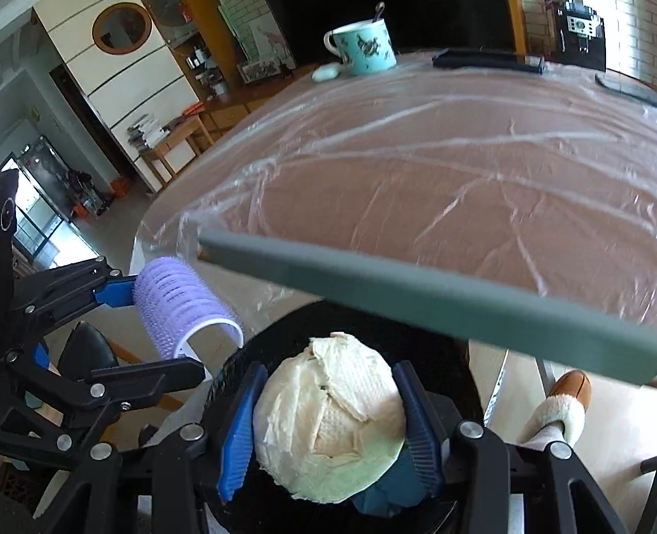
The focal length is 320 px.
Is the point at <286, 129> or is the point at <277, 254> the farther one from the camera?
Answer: point at <286, 129>
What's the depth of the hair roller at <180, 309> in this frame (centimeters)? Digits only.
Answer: 13.3
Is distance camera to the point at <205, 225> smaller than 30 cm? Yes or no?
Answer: Yes
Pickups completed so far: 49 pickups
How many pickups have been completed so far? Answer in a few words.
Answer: 49 pickups
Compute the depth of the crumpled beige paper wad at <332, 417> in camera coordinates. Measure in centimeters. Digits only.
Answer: 8.7
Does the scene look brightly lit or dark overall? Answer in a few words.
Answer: Brightly lit
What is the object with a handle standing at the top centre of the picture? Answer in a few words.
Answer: A mug with a spoon
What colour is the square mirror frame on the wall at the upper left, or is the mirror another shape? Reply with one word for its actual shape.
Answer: Round
